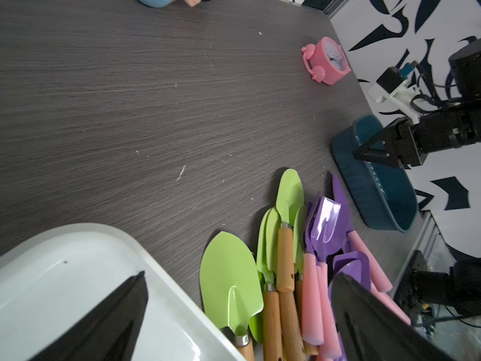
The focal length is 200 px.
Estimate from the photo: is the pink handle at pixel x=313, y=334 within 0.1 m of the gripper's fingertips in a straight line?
No.
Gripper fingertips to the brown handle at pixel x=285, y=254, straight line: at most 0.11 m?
No.
